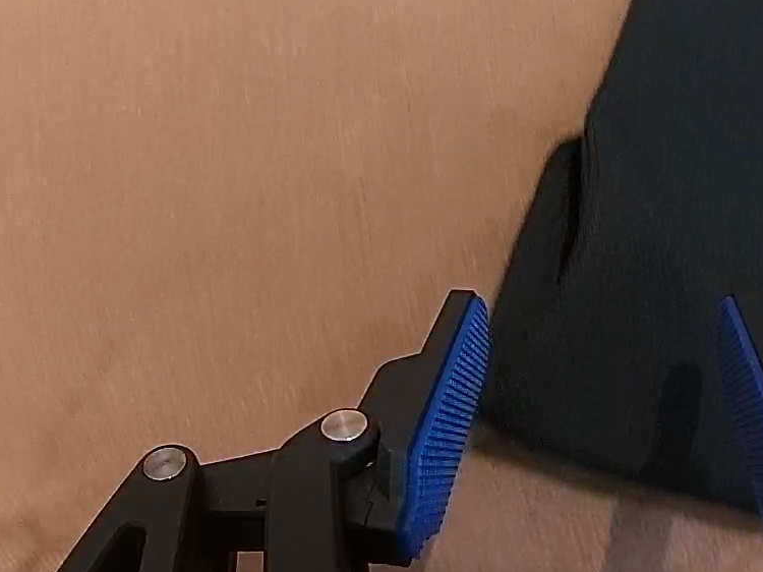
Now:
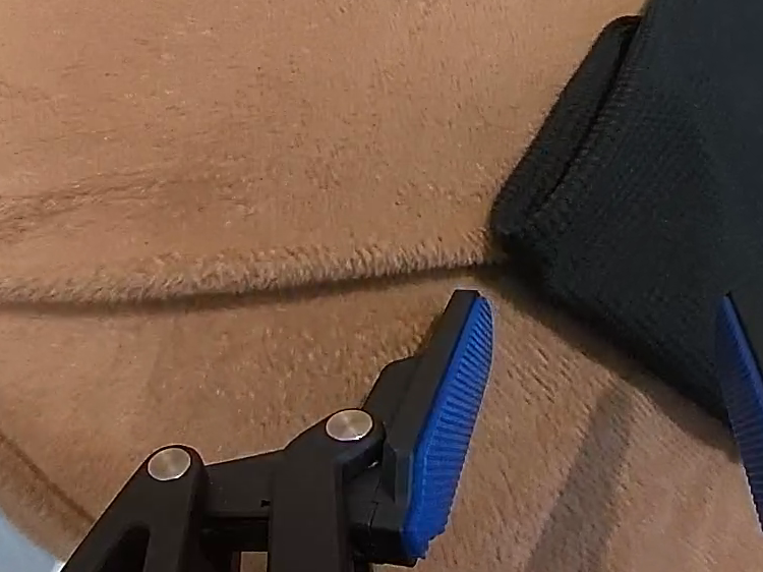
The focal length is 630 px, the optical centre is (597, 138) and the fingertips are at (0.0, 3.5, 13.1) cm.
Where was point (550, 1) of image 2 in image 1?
[490, 140]
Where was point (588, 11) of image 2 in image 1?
[537, 133]
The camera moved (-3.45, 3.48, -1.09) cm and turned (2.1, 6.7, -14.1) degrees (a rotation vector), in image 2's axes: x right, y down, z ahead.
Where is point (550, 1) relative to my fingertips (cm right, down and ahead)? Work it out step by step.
In image 1: (490, 140)
Lens distortion: small
Without the rotation = (490, 140) rotated by (-2.1, -6.7, 14.1) degrees = (413, 127)
Shift in x = 413 - 550 = -137 px
Pixels from centre = 413 - 597 = -184 px
Depth = (focal length * move right - pixels from centre * move ahead) / shift = (630 * (-3.45) - (-184) * (-1.09)) / (-137) = (-2173.5 - 200.56) / (-137) = -2374.06 / (-137) = 17.3 cm
Right of the camera = (x - centre x) * depth / focal length = (550 - 597) * 17.3 / 630 = -1.3 cm
Down from the camera = (y - centre y) * depth / focal length = (1 - 138) * 17.3 / 630 = -3.8 cm
Offset = (right, down, depth) - fingertips = (-1.3, -3.8, 17.3) - (0.0, 3.5, 13.1) = (-1.3, -7.3, 4.2) cm
Would the fingertips close on that exact spot? no
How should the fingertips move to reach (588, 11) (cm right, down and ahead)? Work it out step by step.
In image 1: (537, 133)
Lens distortion: small
Without the rotation = (537, 133) rotated by (-2.1, -6.7, 14.1) degrees = (462, 132)
Shift in x = 462 - 588 = -126 px
Pixels from centre = 462 - 597 = -135 px
Depth = (focal length * move right - pixels from centre * move ahead) / shift = (630 * (-3.45) - (-135) * (-1.09)) / (-126) = (-2173.5 - 147.15) / (-126) = -2320.65 / (-126) = 18.4 cm
Right of the camera = (x - centre x) * depth / focal length = (588 - 597) * 18.4 / 630 = -0.3 cm
Down from the camera = (y - centre y) * depth / focal length = (11 - 138) * 18.4 / 630 = -3.7 cm
Offset = (right, down, depth) - fingertips = (-0.3, -3.7, 18.4) - (0.0, 3.5, 13.1) = (-0.3, -7.2, 5.3) cm
Would the fingertips close on that exact spot? no
